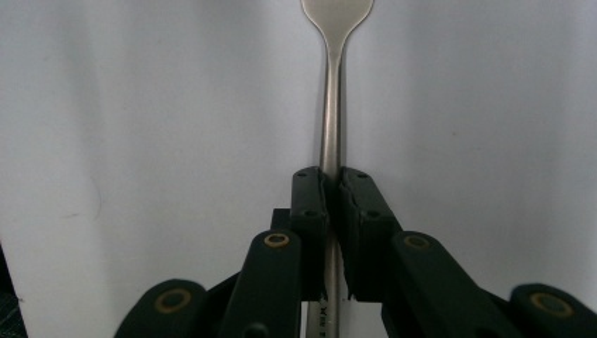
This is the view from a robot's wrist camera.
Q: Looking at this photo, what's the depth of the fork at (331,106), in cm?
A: The fork at (331,106) sits 11.1 cm from the camera.
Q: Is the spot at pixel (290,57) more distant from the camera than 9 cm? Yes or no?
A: Yes
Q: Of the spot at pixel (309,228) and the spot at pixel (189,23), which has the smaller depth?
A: Of the spot at pixel (309,228) and the spot at pixel (189,23), the shallower in depth is the spot at pixel (309,228).
